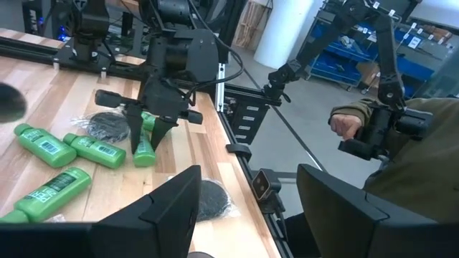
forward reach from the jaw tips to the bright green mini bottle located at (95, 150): 247 millimetres.
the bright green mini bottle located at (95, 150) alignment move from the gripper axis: Left: 233 millimetres, down: 102 millimetres.
